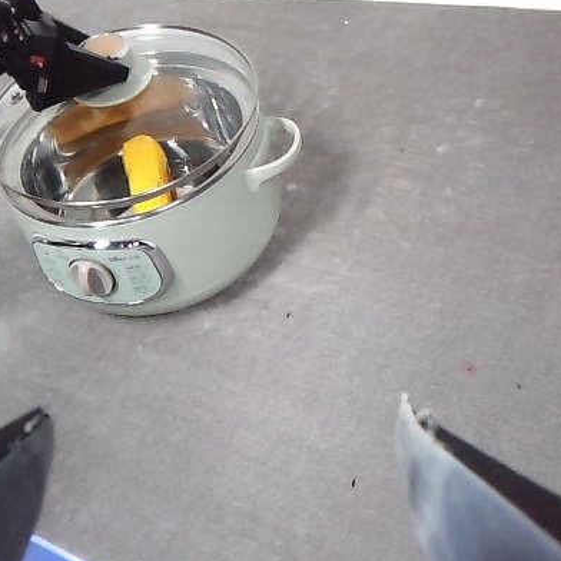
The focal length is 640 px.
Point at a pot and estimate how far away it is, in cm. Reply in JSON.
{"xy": [153, 251], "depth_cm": 50.3}
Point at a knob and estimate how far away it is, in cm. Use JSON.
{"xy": [92, 276], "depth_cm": 51.4}
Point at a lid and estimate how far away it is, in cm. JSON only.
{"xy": [133, 148], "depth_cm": 61.1}
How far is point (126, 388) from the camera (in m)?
0.556
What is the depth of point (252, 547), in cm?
45.3
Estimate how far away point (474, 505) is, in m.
0.102
